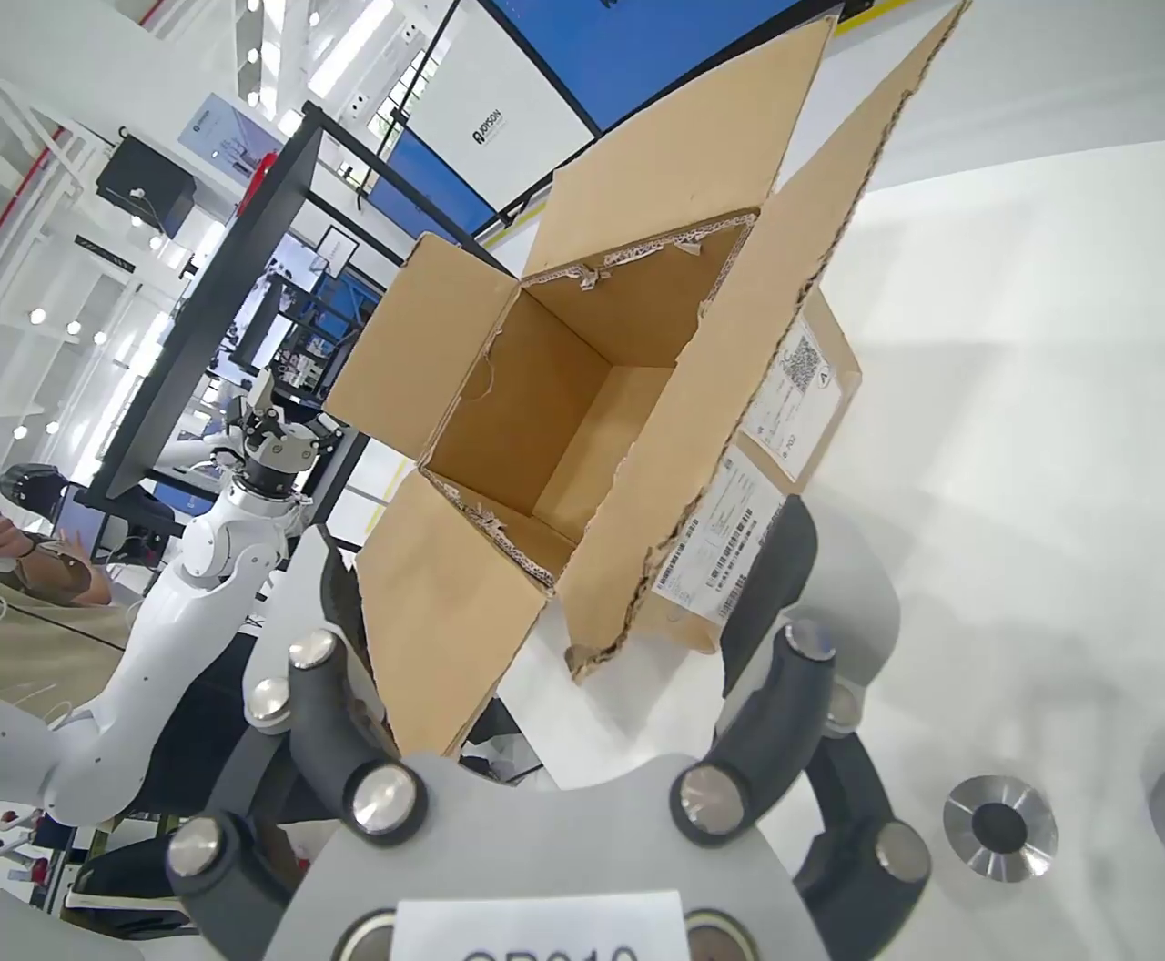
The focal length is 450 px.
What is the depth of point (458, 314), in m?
0.456
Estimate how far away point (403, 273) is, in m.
0.455
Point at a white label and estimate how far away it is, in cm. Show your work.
Location: (537, 924)
Opposite edges: (395, 925), (684, 925)
Apparent size = 684 - 395 = 289 px
Actual size ≈ 3.5 cm
Distance from the camera = focal length * actual size / apparent size = 450 * 3.5 / 289 = 5.4 cm
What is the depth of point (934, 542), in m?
0.240
